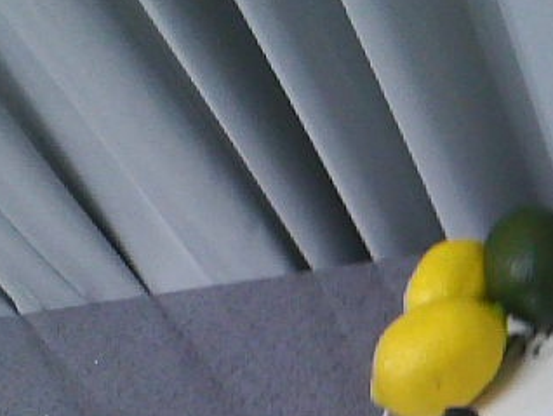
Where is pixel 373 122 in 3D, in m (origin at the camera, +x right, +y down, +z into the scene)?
(0.076, -0.067, 0.672)

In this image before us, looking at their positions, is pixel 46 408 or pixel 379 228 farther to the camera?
pixel 46 408

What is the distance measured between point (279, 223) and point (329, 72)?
174mm

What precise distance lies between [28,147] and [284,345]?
0.33 metres

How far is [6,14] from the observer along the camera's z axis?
716 mm

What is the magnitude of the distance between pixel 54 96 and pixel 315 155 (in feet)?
0.78

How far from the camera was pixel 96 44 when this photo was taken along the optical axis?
2.303 ft

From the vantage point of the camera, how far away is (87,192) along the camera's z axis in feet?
2.75

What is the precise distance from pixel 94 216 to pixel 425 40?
407mm

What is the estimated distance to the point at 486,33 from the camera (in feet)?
1.97

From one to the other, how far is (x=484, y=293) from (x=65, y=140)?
1.443 ft

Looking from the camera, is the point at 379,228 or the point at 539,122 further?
the point at 379,228

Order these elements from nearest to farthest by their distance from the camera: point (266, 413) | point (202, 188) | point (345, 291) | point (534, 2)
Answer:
point (534, 2), point (266, 413), point (345, 291), point (202, 188)

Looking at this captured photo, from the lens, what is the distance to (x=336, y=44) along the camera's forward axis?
64.5 centimetres

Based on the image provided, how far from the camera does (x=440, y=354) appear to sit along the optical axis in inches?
18.91

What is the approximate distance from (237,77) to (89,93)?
0.431ft

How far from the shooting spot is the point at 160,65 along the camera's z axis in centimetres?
72.2

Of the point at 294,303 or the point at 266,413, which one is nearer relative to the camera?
the point at 266,413

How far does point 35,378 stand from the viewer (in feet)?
2.76

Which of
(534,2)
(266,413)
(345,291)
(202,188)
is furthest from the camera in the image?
(202,188)

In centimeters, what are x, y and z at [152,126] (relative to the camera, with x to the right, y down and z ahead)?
(-10.3, -6.8, 73.1)

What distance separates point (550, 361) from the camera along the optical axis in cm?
50.2

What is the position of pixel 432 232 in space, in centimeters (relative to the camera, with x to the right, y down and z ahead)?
(13.1, 2.0, 71.5)
